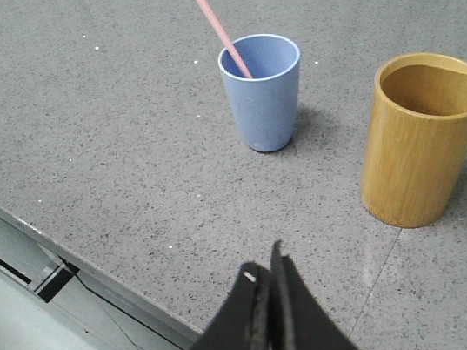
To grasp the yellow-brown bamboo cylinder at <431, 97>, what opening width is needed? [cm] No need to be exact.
8 cm
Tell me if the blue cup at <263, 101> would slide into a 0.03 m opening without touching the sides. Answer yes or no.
no
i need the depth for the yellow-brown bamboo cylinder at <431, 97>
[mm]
364 mm
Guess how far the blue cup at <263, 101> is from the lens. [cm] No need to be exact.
40 cm
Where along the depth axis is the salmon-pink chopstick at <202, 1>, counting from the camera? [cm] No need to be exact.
40 cm
